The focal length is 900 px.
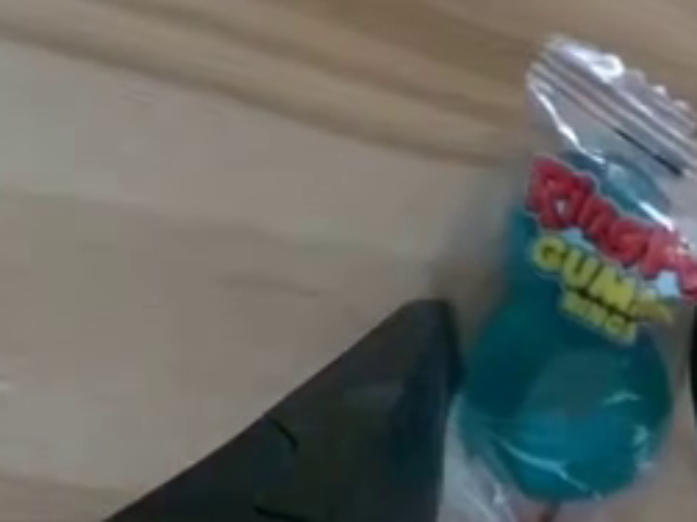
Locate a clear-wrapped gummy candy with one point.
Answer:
(592,284)

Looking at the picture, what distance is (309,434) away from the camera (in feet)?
0.242

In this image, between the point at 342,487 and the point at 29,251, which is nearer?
the point at 342,487

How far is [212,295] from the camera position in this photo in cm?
10.6

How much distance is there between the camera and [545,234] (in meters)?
0.099

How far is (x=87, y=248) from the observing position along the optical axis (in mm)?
104

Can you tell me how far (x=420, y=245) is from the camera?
10.3cm

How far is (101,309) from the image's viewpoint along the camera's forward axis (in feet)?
0.349

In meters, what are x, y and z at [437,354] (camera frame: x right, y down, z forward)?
(0.010, 0.010, 0.099)

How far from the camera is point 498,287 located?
106 mm

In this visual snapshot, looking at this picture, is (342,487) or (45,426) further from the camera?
(45,426)

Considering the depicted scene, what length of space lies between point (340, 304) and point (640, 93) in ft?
0.137

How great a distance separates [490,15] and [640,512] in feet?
0.224

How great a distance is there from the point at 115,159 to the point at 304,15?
0.083 ft

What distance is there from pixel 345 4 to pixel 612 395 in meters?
0.053

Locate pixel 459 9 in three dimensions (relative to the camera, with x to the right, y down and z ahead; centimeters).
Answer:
(1.2, -2.7, 9.4)

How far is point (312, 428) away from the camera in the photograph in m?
0.075
